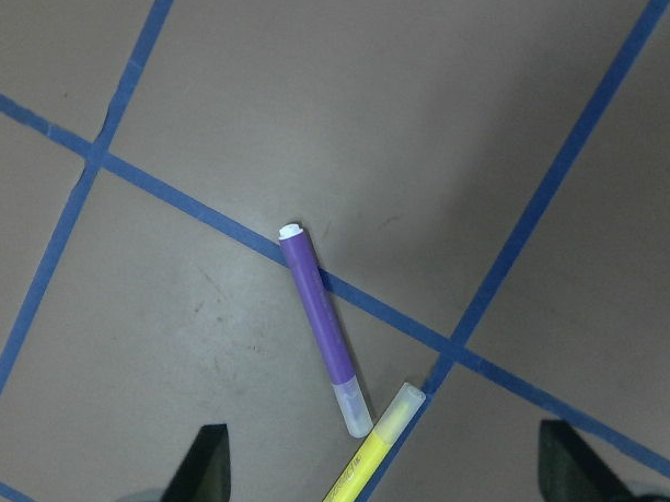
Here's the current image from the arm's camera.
the depth at the surface at (134,487)?
A) 34 cm
B) 18 cm
A) 34 cm
From this vantage point, how far off is the surface at (320,66)?
A) 192 cm
B) 54 cm
C) 101 cm
D) 28 cm
D) 28 cm
Range to the surface at (579,277)?
A) 29 cm
B) 17 cm
A) 29 cm
Find the depth of the surface at (281,81).
A) 10 cm
B) 29 cm
C) 17 cm
D) 50 cm
B) 29 cm
What depth does the camera see the surface at (666,387) at?
A) 42 cm
B) 30 cm
B) 30 cm
I want to know how far the surface at (258,404) is from the camera.
A) 32 cm
B) 17 cm
A) 32 cm
Estimate the camera's range to the surface at (162,319).
A) 67 cm
B) 32 cm
B) 32 cm
